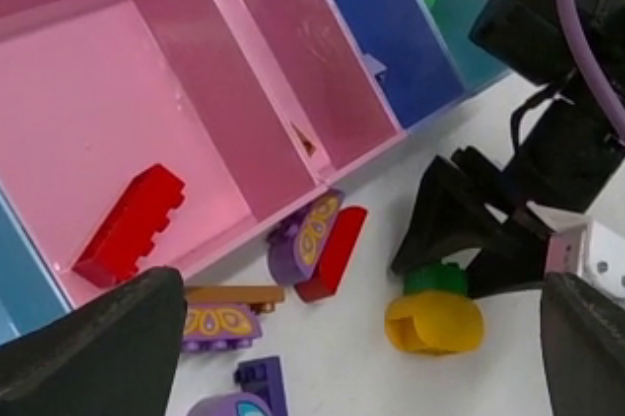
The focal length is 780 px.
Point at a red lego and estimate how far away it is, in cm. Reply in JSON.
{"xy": [152, 194], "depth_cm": 40.4}
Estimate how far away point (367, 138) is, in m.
0.49
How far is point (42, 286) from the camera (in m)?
0.33
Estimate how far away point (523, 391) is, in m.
0.59
